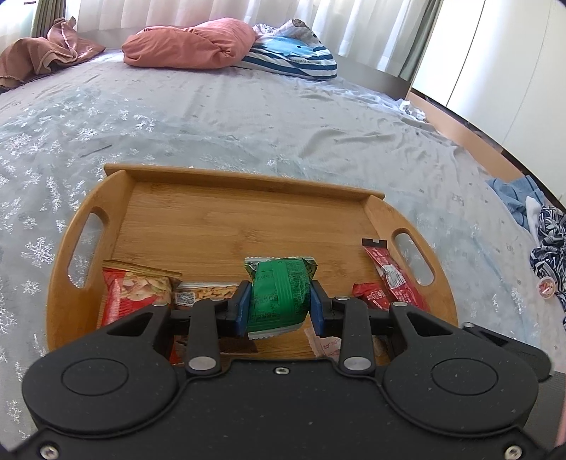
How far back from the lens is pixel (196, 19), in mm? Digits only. 1079
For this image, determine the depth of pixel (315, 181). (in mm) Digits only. 347
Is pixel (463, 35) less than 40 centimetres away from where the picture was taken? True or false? false
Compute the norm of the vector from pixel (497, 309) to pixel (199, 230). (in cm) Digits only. 42.0
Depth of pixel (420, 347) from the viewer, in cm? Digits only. 6.1
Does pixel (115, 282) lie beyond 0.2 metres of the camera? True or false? false
